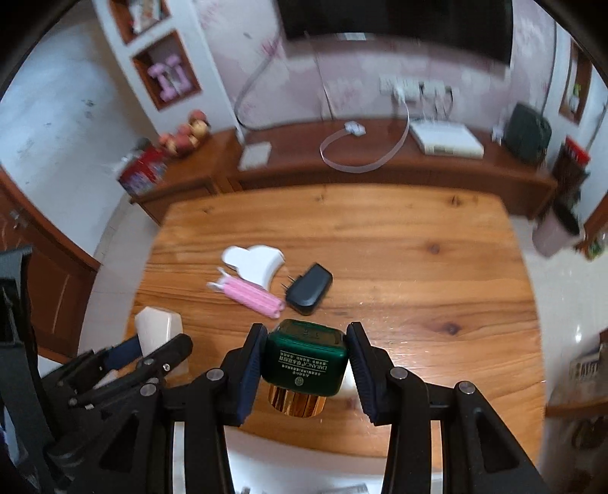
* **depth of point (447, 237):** 29 centimeters
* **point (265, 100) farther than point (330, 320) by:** 66 centimeters
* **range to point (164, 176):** 83 centimeters
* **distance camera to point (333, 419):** 21 centimeters
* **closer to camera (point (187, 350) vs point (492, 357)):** point (187, 350)
